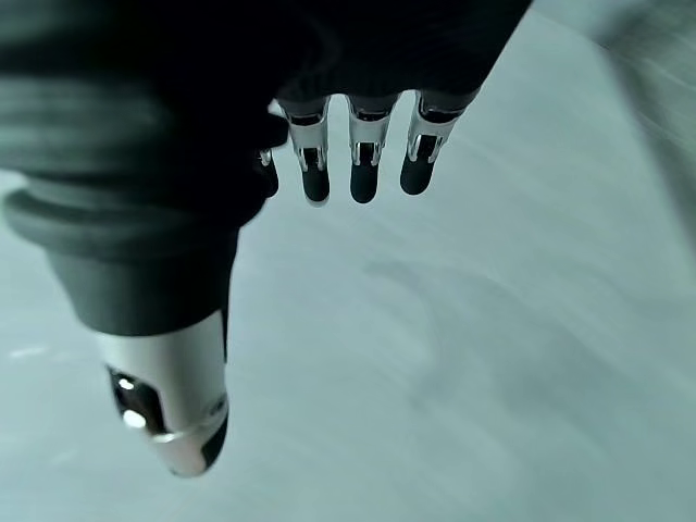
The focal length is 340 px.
Would pixel (549, 470) be more than 20 cm from the camera in this shot?
Yes
Roughly how much farther back than pixel (134, 381) is pixel (266, 422)? Answer in a sentence.
It's 16.7 cm farther away.
Please compute the straight-line distance between pixel (266, 422) and pixel (134, 381). Tell me briefly.
Roughly 18.5 cm.
Under 3 cm from the camera, pixel (338, 36)?
No
What distance is pixel (302, 64) from the camera at? Tell me briefly.
6.6 cm from the camera.
